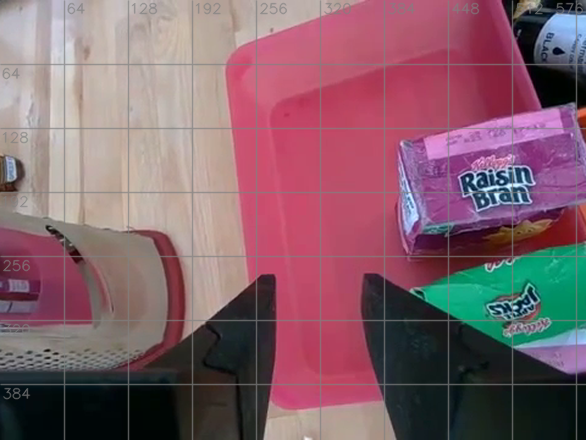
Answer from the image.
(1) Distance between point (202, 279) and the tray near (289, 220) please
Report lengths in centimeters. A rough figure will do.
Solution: It comes to 9 centimeters.
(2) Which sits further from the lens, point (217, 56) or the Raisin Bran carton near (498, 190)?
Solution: point (217, 56)
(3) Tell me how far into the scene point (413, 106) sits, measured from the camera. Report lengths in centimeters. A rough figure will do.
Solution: Roughly 32 centimeters from the viewpoint.
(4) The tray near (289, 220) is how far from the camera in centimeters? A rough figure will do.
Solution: Close to 32 centimeters.
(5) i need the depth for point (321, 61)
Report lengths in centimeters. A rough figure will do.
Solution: Close to 32 centimeters.
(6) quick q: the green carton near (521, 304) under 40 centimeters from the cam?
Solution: Yes.
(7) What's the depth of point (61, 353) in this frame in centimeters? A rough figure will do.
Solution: 24 centimeters from the camera.
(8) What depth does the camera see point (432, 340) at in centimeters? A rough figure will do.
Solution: It's 7 centimeters away.
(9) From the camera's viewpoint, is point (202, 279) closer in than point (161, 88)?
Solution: Yes.
